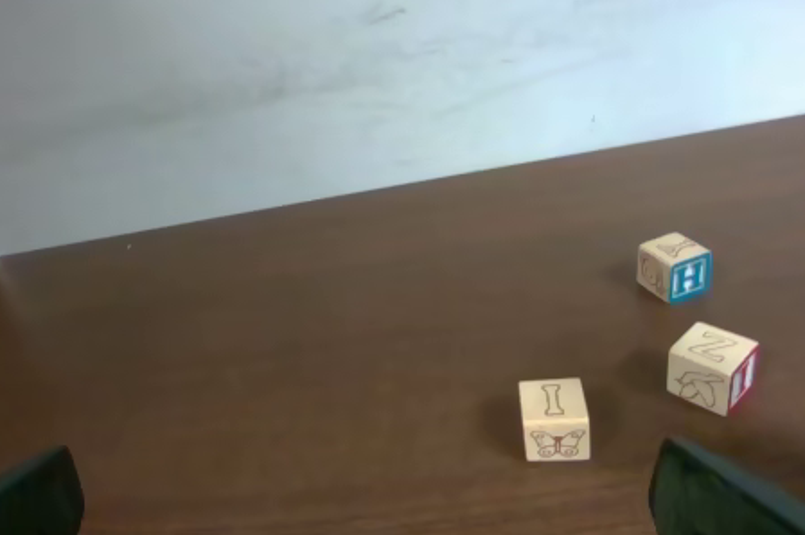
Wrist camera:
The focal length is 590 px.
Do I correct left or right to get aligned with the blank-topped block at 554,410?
Right.

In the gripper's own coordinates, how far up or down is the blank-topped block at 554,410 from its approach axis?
111 mm down.

